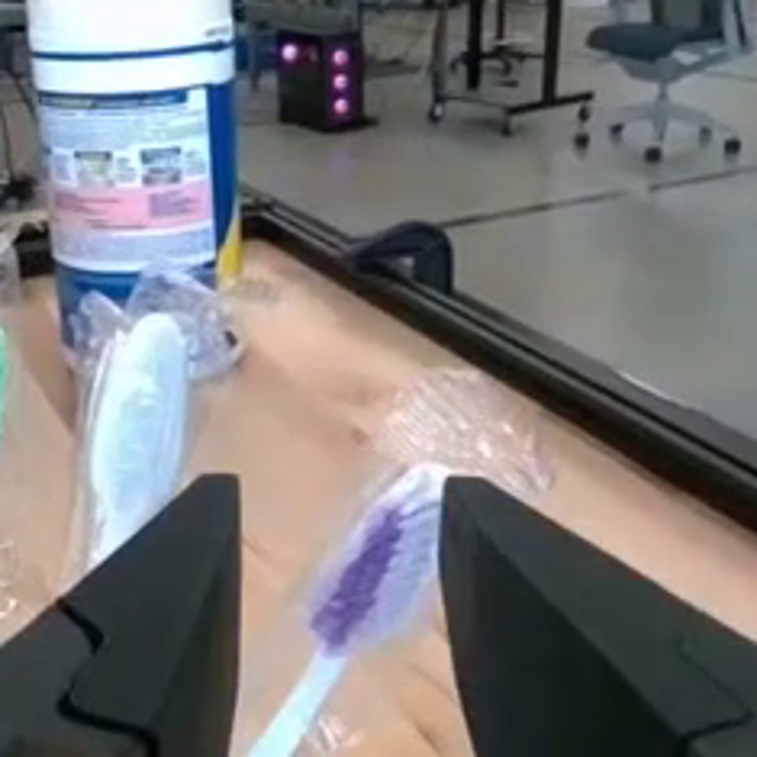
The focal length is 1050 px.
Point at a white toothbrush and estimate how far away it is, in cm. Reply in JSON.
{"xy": [146, 368], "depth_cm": 16.0}
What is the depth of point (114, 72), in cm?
51.3
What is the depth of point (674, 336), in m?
2.847
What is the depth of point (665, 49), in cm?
448.0
